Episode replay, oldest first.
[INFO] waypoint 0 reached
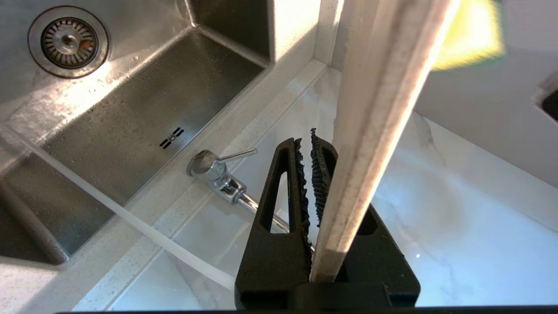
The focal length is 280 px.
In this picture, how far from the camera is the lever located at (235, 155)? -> 47.7 cm
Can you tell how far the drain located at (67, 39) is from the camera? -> 44.8 cm
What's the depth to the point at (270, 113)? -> 66.4 cm
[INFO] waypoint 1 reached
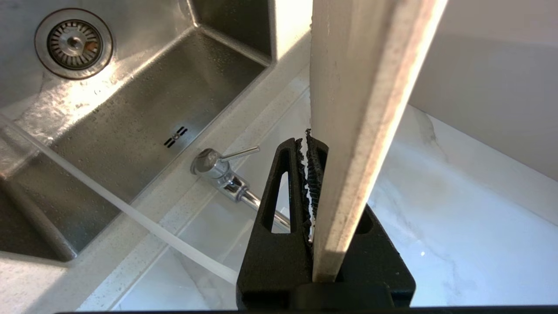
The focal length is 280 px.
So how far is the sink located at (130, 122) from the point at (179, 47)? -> 20.3 cm
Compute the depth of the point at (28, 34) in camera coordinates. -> 40.5 cm
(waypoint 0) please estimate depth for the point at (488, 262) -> 52.5 cm
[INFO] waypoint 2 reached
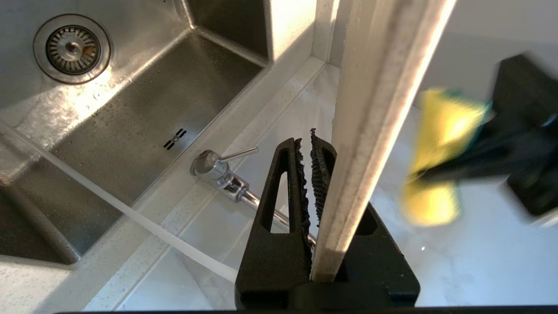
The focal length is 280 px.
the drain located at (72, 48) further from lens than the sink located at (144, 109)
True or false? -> false
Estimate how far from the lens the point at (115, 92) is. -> 56.2 cm
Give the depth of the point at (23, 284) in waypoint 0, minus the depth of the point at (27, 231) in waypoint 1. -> -5.5 cm
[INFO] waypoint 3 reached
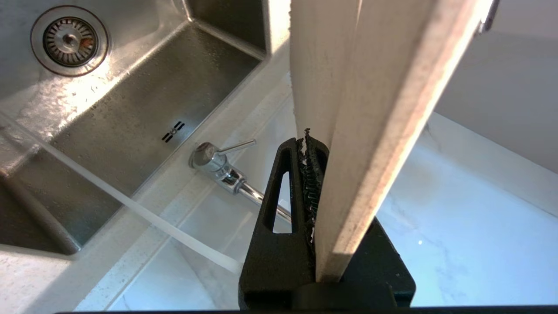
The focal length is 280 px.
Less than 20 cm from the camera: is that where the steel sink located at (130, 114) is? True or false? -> false
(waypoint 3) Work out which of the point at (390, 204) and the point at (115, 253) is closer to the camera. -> the point at (115, 253)
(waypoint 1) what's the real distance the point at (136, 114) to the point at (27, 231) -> 25.3 cm
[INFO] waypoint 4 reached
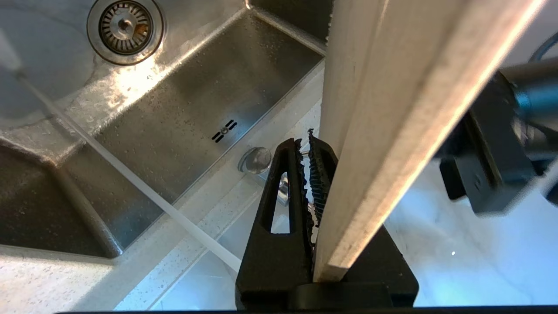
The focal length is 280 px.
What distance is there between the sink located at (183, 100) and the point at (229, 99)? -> 8.4 cm
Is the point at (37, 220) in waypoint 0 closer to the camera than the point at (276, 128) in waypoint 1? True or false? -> true
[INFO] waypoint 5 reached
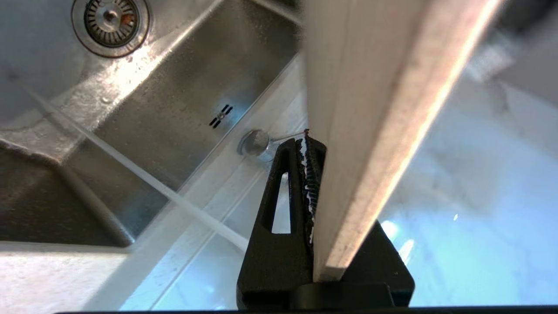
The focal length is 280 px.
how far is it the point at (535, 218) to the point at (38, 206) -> 77.2 cm
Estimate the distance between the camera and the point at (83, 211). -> 42.4 cm
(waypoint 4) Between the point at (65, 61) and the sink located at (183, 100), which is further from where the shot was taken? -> the sink located at (183, 100)
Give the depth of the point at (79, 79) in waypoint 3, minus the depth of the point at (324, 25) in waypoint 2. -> -15.4 cm
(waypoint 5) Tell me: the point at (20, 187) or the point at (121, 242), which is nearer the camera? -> the point at (20, 187)
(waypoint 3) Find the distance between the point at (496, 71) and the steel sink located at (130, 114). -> 71.5 cm
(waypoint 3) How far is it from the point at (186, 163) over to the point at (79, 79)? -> 24.5 cm
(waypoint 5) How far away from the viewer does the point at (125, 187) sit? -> 46.6 cm
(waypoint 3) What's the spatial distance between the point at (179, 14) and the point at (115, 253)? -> 50.6 cm
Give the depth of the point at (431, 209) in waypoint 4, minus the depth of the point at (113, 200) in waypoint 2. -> 17.4 cm
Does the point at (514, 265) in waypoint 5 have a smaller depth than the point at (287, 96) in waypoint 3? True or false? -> true
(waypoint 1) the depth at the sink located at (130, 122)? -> 53.5 cm
